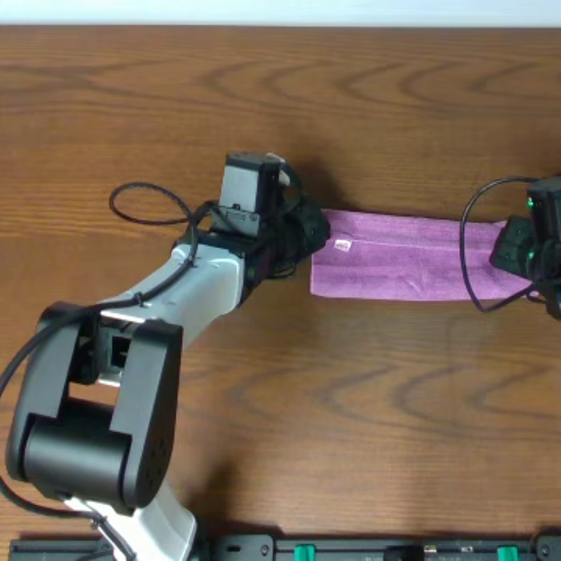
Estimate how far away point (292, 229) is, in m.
0.814
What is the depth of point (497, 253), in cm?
81.6
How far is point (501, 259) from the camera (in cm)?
81.8
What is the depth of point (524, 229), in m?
0.812
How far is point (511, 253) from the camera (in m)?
0.818
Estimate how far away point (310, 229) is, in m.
0.830
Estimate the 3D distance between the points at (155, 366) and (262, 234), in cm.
31.4
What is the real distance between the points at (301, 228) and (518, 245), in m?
0.252
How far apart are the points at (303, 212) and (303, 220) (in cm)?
0.9
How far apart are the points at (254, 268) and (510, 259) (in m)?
0.301
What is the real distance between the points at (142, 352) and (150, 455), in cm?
7.0
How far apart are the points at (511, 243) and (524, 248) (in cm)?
1.7
